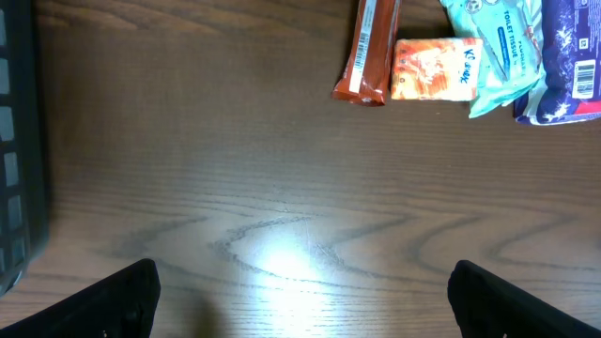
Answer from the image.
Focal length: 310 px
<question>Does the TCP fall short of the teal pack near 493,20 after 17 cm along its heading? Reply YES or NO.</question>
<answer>YES</answer>
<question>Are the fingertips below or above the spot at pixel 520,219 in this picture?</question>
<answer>Below</answer>
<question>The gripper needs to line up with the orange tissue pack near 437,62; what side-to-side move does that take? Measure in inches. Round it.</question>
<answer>Right by 5 in</answer>
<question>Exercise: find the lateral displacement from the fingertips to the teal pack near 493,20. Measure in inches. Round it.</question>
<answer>Right by 7 in</answer>
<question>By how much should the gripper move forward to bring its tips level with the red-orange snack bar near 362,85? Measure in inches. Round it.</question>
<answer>About 9 in</answer>
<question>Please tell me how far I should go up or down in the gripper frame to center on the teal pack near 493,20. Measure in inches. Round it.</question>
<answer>Up by 3 in</answer>
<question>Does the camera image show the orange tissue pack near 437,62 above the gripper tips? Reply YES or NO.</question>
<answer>YES</answer>
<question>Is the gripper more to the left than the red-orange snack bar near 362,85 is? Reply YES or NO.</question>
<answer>YES</answer>
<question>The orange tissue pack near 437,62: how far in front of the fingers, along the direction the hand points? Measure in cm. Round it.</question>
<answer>About 22 cm</answer>
